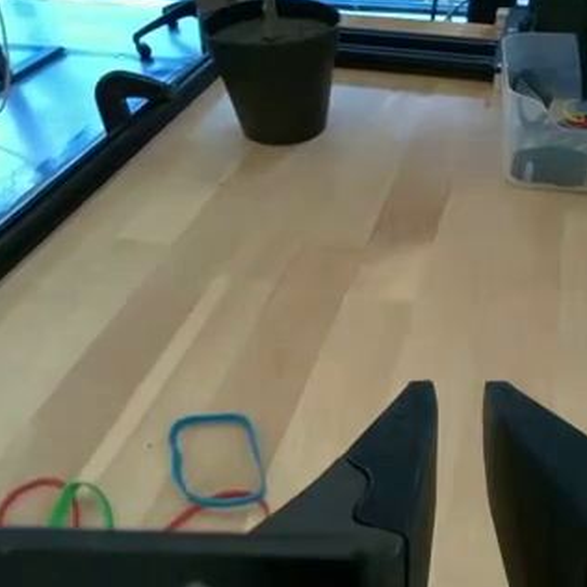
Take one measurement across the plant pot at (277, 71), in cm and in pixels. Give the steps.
True size ≈ 9.6 cm
Edge pixels: (220, 71), (331, 71)
Apparent size = 331 - 220 = 111 px
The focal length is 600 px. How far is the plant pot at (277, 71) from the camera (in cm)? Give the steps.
Depth = focal length * true size / apparent size = 600 * 9.6 / 111 = 51.9 cm
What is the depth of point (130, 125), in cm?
56.1
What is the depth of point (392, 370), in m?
0.364
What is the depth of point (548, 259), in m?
0.439
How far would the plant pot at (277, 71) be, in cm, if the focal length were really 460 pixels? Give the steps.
Depth = focal length * true size / apparent size = 460 * 9.6 / 111 = 39.8 cm
